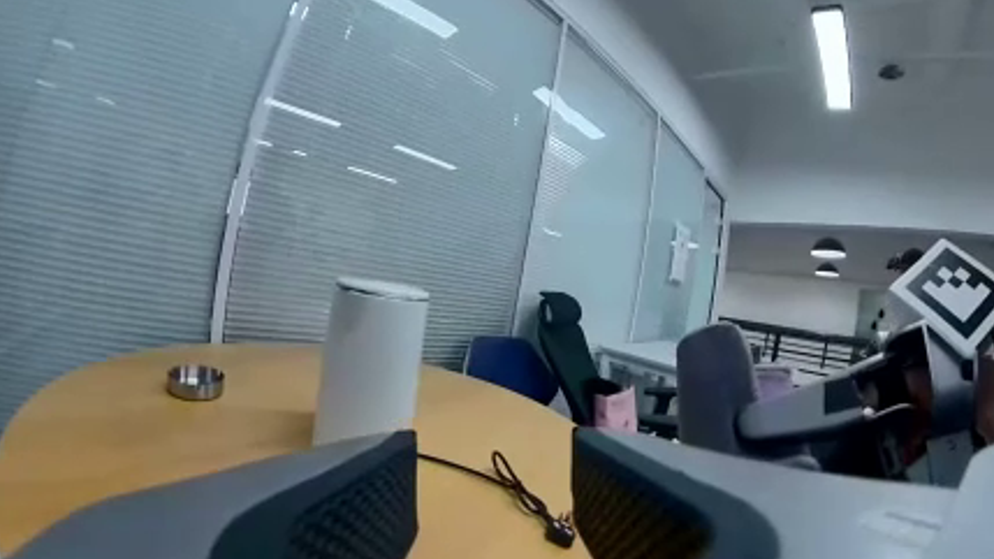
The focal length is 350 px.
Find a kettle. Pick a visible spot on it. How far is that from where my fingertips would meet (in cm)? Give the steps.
Where the fingertips would meet: pixel (534, 427), depth ≈ 11.0 cm
Kettle: pixel (371, 356), depth ≈ 41.1 cm
Forward = object depth - fingertip depth = 41.1 - 11.0 = 30.1 cm
Right of the fingertips ≈ -18.1 cm
Down from the fingertips ≈ 5.8 cm
Total distance = sqrt(forward^2 + right^2 + down^2) = sqrt(30.1^2 + (-18.1)^2 + 5.8^2) = 35.6 cm
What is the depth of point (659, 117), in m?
2.362
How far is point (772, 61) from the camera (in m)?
2.680
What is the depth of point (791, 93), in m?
2.973
